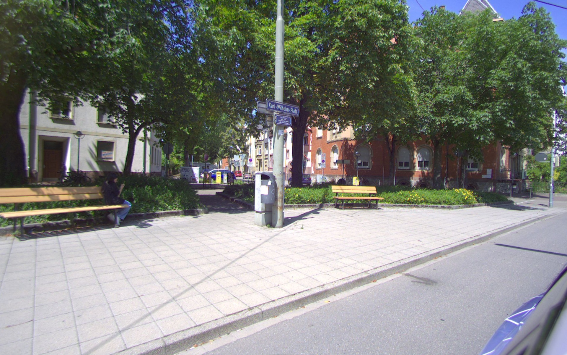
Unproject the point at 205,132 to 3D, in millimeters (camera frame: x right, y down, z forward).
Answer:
(-11695, -6237, 46125)

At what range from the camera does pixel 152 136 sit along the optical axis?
93.0 feet

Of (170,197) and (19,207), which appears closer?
(19,207)

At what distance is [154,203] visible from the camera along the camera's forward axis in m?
7.92

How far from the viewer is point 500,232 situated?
27.5 ft

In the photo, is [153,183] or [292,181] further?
[292,181]

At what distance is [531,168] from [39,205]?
131 feet

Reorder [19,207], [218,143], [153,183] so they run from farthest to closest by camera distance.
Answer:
1. [218,143]
2. [153,183]
3. [19,207]

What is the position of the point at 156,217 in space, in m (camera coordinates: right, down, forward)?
(-3.16, 1.06, 7.48)

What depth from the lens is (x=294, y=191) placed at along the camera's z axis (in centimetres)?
1105

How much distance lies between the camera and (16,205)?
532 centimetres

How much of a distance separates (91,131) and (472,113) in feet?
87.8

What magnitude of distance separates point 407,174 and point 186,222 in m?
29.7

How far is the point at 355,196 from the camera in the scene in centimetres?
1098

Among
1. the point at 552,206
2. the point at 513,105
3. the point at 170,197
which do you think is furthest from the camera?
the point at 552,206

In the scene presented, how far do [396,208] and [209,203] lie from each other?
24.3 ft

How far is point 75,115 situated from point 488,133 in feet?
91.1

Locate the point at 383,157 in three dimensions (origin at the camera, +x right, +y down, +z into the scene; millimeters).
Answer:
(11320, -1774, 32100)

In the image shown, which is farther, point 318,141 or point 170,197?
point 318,141

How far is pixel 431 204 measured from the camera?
12.6 metres

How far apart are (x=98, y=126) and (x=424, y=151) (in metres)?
31.6

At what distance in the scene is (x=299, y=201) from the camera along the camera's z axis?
10923mm

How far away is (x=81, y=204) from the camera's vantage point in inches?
260
